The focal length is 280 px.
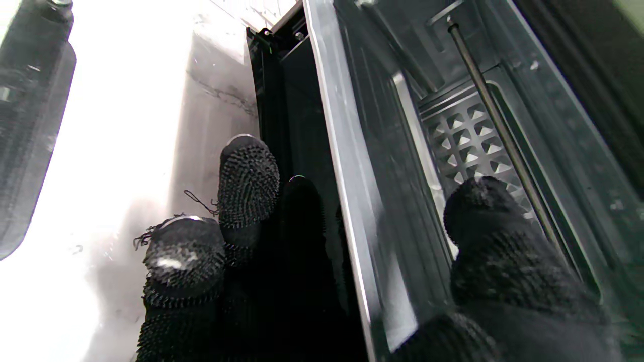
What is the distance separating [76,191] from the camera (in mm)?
123

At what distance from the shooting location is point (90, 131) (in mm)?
135

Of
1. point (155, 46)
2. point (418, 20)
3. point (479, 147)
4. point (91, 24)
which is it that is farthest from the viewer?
point (479, 147)

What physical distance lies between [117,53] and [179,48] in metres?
0.05

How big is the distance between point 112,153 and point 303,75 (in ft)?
0.50

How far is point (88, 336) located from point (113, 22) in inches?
6.83

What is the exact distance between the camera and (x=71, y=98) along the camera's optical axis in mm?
134

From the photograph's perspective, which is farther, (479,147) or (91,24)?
(479,147)

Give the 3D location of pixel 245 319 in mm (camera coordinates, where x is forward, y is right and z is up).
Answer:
(86, -22, -42)

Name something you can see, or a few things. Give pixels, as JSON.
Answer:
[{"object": "metal tray", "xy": [382, 216]}]

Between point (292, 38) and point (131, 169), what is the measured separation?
157 mm

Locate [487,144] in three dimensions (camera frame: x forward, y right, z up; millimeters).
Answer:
(264, 166, 39)

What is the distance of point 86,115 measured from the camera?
0.448ft

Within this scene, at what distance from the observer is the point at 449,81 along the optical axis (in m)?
0.28

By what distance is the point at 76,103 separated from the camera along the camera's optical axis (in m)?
0.14

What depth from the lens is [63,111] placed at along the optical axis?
0.419 feet

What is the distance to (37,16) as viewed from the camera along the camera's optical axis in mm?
112

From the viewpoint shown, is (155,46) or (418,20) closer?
(155,46)
